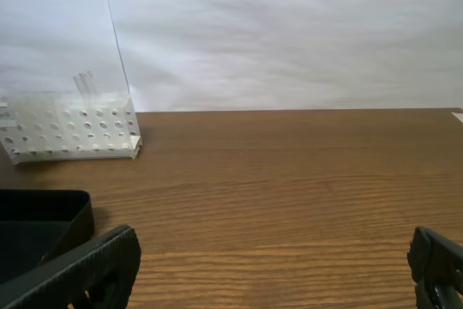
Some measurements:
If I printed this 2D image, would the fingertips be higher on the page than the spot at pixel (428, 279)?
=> Yes.
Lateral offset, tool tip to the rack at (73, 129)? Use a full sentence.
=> The left/right displacement of the rack at (73, 129) relative to the tool tip is 30.8 centimeters left.
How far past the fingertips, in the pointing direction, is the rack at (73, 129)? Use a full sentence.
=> Looking down the gripper's axis, the fingertips are behind the rack at (73, 129) by 31.2 centimeters.
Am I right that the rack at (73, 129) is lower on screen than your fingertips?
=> No.
